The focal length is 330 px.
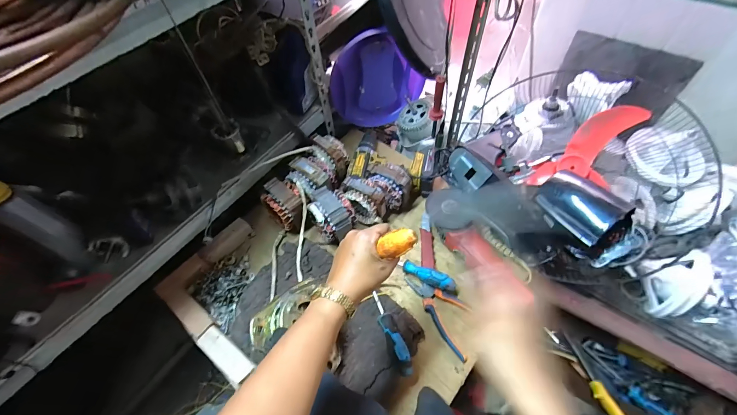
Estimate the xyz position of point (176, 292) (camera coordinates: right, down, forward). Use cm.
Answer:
(-40.0, 17.7, 67.6)

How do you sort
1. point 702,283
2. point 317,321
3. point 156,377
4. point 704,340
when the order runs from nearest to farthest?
point 317,321, point 702,283, point 704,340, point 156,377

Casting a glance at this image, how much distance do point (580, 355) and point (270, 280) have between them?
2.447 ft

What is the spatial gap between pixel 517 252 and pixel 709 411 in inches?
22.35

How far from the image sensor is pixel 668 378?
811 millimetres

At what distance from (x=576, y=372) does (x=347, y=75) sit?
3.077ft

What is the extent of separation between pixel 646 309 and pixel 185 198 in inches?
41.48

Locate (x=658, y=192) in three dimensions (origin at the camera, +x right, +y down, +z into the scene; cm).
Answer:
(69.2, -3.5, 77.4)

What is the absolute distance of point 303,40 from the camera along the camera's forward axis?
72.1 centimetres

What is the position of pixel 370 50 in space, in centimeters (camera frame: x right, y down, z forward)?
(0.5, -39.7, 82.3)

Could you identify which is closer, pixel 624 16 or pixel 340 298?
pixel 340 298

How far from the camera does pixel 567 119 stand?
893 mm

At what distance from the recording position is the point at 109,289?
636 millimetres

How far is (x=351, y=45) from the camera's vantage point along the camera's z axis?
0.80 m

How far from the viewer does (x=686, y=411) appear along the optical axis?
765 millimetres

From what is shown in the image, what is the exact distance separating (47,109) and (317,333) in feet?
2.25

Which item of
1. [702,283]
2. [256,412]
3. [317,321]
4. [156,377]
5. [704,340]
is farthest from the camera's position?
[156,377]

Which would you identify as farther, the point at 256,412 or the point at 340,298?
the point at 340,298

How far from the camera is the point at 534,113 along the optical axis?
926mm

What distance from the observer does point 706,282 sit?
0.66 metres

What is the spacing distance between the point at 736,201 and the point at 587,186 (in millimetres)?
413

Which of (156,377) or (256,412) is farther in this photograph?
(156,377)

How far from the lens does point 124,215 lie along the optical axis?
0.66 m
